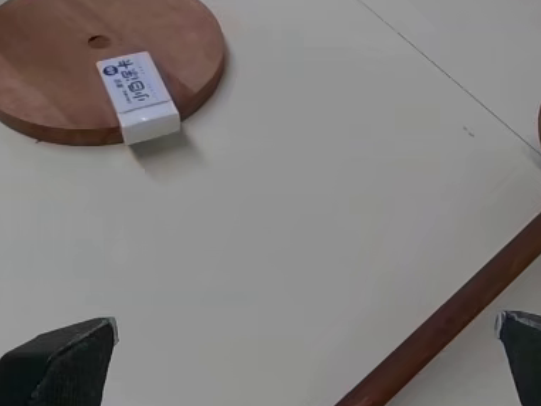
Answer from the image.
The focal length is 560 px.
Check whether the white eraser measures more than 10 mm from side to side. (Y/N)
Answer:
Y.
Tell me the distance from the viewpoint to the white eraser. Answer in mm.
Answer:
273
